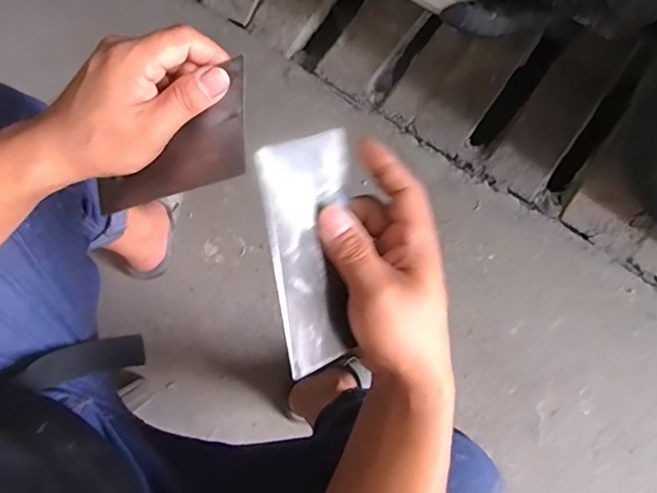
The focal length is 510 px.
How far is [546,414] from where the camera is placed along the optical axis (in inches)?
32.86

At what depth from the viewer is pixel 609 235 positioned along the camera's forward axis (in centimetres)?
91.0

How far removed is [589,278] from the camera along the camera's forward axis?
87.1 centimetres

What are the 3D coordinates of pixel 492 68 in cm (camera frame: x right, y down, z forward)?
(30.3, -33.1, 96.7)

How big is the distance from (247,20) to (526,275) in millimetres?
701

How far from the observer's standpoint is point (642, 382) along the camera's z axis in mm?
843

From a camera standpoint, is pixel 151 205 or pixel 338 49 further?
pixel 338 49

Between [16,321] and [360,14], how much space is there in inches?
32.87

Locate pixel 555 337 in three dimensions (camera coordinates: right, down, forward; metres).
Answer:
(0.367, 0.147, 0.849)

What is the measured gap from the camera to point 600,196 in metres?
0.925

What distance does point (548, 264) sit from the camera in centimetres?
86.5

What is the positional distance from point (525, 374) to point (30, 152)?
0.776 m

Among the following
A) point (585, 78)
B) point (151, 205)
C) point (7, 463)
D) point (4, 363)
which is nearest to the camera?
point (7, 463)

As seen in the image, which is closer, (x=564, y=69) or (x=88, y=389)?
(x=88, y=389)

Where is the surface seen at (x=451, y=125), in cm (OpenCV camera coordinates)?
(22.6, -22.3, 96.0)

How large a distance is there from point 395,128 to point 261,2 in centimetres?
37.3

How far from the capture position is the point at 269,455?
0.472 m

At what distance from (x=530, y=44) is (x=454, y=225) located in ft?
1.285

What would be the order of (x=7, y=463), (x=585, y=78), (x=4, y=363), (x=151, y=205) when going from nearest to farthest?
(x=7, y=463) < (x=4, y=363) < (x=151, y=205) < (x=585, y=78)

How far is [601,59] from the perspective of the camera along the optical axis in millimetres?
951

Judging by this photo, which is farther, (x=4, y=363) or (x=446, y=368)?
(x=4, y=363)

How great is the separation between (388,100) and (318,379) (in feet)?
1.713

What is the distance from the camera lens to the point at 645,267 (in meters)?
0.900
